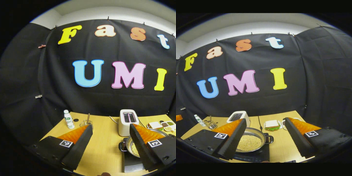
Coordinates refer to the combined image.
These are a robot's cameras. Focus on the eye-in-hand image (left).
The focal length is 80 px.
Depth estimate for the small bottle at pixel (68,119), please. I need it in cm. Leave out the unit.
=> 57.8
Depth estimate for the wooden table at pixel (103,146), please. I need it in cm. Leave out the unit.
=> 38.9
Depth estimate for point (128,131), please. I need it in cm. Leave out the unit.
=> 40.5
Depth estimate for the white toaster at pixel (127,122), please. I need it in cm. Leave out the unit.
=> 42.6
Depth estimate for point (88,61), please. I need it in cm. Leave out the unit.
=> 80.2
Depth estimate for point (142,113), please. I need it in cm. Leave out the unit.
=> 76.0
